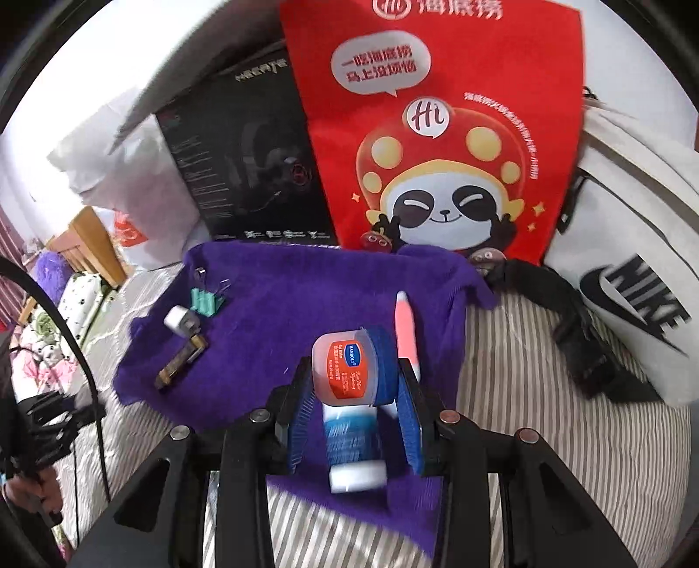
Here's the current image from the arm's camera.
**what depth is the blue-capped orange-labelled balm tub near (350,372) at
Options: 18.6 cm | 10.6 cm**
10.6 cm

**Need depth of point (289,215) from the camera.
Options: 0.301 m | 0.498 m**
0.301 m

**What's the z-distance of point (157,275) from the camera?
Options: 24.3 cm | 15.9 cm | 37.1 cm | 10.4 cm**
37.1 cm

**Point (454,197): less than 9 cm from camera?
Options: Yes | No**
No

